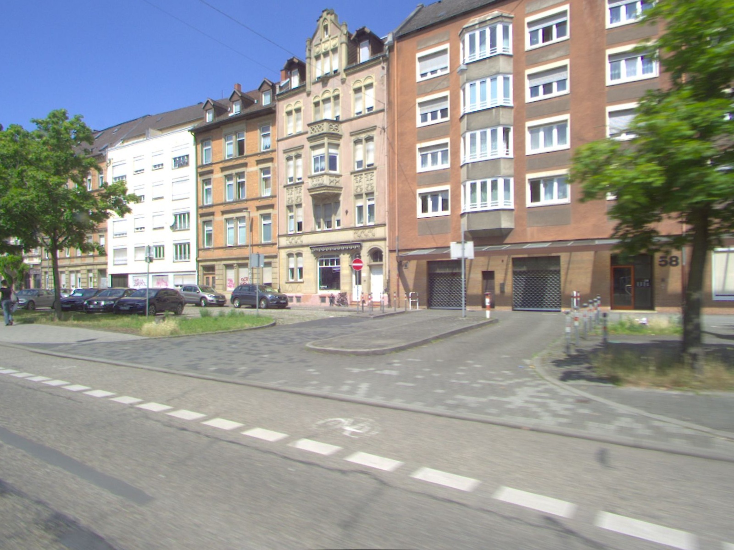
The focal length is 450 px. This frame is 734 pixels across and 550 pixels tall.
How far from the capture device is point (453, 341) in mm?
13018

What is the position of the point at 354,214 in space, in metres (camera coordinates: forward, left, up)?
(30.58, 0.86, 3.95)

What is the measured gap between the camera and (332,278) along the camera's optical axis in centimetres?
3875

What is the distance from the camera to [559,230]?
23303 mm

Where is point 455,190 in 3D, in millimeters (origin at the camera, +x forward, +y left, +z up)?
(26419, -5145, 4732)

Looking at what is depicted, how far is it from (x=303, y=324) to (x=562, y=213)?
14.3 metres

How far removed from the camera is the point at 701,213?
22.1ft

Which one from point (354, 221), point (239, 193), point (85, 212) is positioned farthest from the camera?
point (239, 193)

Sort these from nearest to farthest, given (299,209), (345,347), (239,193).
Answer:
(345,347) → (299,209) → (239,193)

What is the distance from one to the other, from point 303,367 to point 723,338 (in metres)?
11.1

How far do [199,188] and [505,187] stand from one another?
26.9m

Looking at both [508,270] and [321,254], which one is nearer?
[508,270]

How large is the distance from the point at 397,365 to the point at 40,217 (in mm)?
16890

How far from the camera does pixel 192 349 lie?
38.8 ft

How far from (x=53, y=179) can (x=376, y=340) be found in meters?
15.7

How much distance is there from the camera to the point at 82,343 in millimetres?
12972

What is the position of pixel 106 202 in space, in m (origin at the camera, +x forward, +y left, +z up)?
(18.92, 11.00, 2.95)

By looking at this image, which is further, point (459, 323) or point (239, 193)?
point (239, 193)

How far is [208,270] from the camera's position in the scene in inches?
1572

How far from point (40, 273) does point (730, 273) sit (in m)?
65.8

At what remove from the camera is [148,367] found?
9.41 metres

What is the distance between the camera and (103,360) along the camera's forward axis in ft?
33.5

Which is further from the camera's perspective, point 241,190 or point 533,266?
point 241,190
